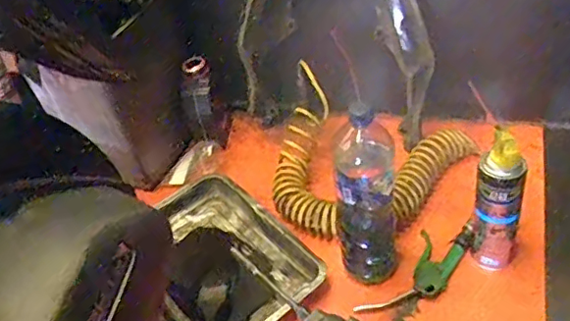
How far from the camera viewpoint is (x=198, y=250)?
100.9 cm

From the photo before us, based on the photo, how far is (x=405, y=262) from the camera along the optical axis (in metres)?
0.885

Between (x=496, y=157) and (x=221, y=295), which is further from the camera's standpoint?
(x=221, y=295)

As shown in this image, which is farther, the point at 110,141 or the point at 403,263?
the point at 110,141

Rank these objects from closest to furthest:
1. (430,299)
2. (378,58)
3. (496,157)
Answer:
(496,157) < (430,299) < (378,58)

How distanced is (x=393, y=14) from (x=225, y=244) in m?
0.495

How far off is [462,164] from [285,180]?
0.324 metres

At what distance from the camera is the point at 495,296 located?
847mm

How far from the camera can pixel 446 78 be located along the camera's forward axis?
3.327 feet

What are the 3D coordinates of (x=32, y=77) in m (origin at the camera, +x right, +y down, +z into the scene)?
(-0.428, -0.142, 0.972)

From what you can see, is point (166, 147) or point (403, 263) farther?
point (166, 147)

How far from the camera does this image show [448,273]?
0.874 m

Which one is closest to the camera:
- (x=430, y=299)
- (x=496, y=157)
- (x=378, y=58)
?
(x=496, y=157)

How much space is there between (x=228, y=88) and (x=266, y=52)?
0.115 m

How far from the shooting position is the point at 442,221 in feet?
3.056

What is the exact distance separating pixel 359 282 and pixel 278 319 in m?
0.145

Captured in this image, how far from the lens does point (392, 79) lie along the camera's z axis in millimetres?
1061

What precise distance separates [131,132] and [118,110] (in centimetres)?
4.8

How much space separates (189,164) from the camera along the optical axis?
3.697ft

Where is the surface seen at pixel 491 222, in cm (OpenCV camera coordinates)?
(30.2, 9.1, 84.0)

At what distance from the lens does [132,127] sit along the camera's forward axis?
1067 mm

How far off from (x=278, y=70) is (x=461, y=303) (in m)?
0.570

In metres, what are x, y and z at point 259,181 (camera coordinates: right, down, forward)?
(-0.047, 0.038, 1.061)
